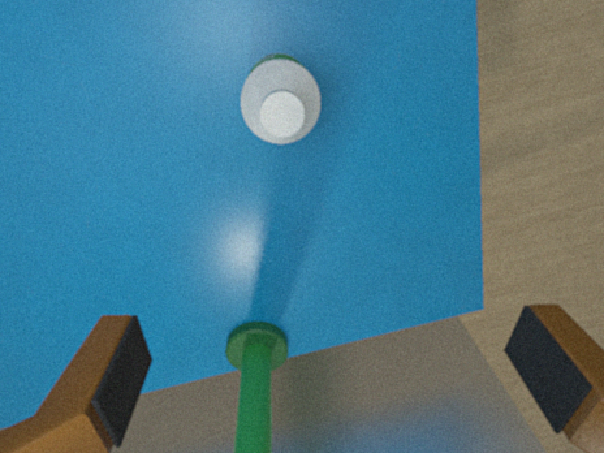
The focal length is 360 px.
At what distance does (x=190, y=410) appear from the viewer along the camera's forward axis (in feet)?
2.23

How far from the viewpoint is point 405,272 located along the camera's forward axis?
0.49 m

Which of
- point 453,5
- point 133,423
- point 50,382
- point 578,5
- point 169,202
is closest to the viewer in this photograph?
point 453,5

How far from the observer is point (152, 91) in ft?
1.18

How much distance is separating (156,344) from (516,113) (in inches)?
42.04

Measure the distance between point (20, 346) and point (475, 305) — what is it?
650mm

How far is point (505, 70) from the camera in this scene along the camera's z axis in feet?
3.19

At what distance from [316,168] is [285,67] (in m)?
0.15

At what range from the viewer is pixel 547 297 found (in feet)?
4.48

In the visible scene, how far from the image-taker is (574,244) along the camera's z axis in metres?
1.26

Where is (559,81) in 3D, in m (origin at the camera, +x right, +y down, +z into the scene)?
(0.688, -0.388, 0.995)

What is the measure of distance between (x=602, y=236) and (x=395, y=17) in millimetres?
1318

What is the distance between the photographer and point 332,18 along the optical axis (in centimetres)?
34.3

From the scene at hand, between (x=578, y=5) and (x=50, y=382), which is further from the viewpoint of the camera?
(x=578, y=5)

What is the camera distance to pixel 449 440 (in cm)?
51.9

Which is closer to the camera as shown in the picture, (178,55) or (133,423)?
(178,55)

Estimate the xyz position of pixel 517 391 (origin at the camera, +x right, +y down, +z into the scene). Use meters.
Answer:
(0.963, 0.738, 1.623)
